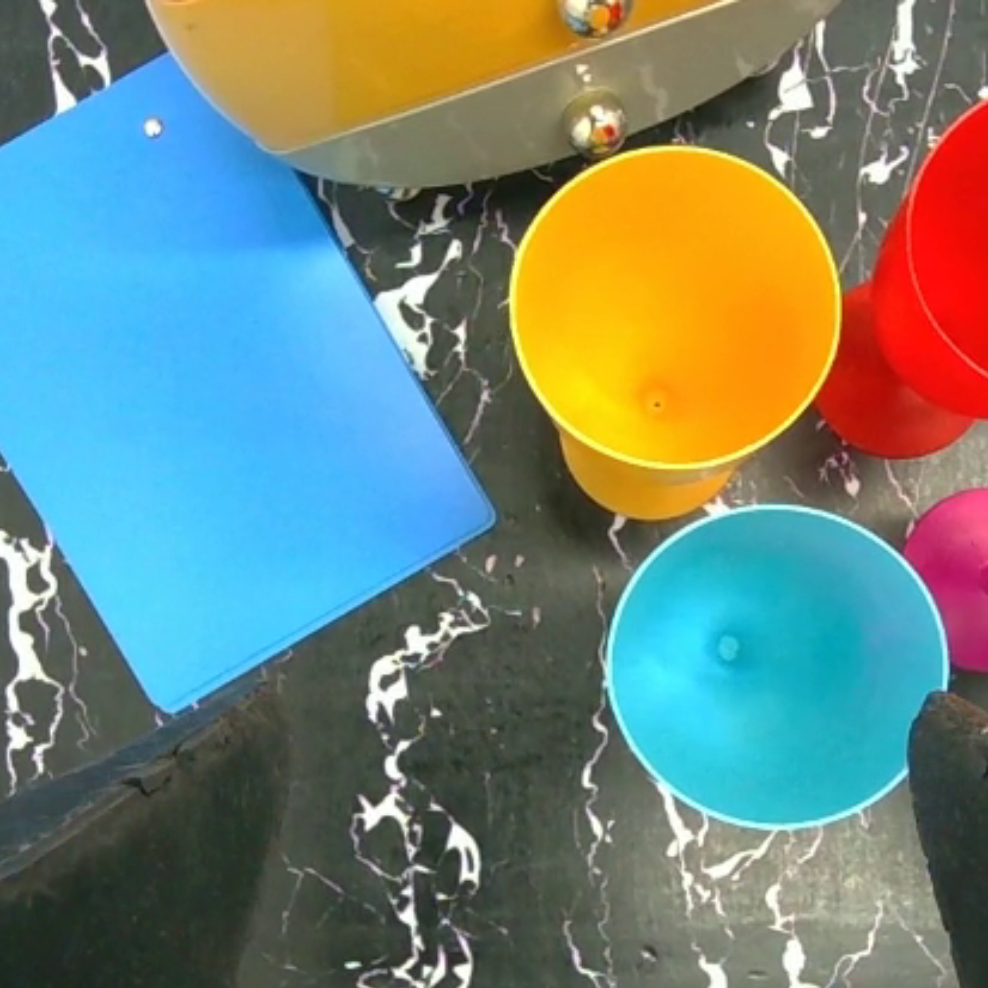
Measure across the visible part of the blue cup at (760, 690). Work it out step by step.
True span: about 8.2 cm
Endpoints: (705, 811), (840, 518)
Span in pixels = sqrt((840 - 705)^2 + (811 - 518)^2) = 323 px
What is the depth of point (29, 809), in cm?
9.7
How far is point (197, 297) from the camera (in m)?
0.41
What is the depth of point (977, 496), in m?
0.42
